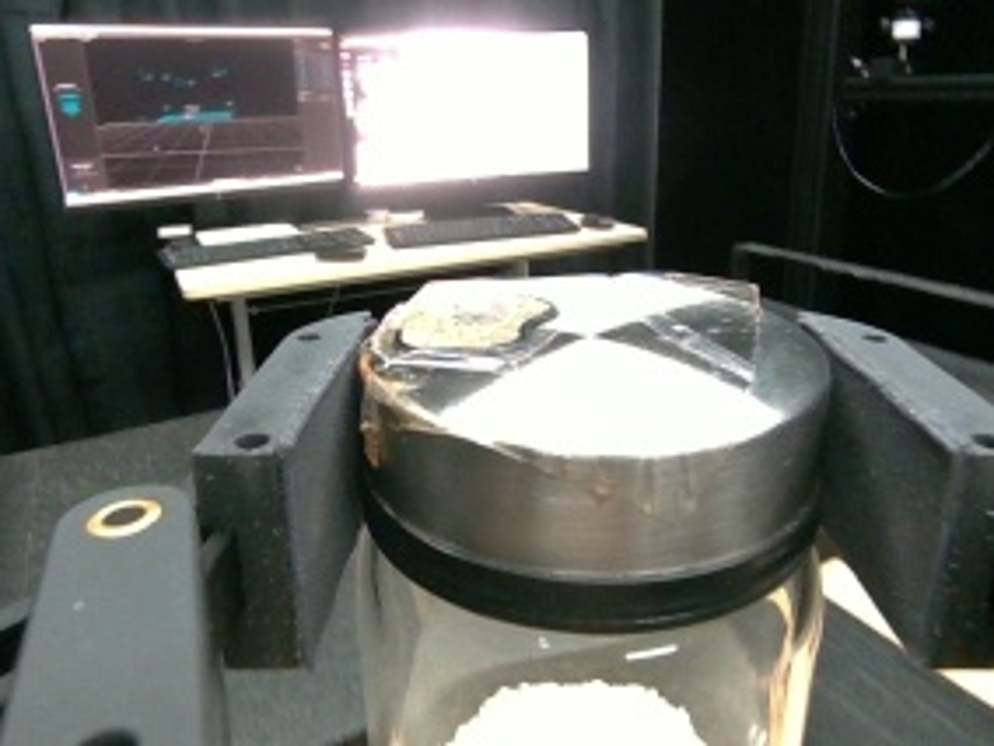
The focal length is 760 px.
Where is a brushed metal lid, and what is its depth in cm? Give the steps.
Location: (593, 404)
Opposite edges: (365, 429), (817, 429)
Span in pixels = 817 - 365 = 452 px
Actual span ~ 4.8 cm
Distance = focal length * actual span / span in pixels = 760 * 4.8 / 452 = 8.1 cm
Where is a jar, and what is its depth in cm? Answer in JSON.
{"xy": [593, 590], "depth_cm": 7.4}
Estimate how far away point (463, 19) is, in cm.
253.8
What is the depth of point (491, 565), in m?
0.076
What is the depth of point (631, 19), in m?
2.618
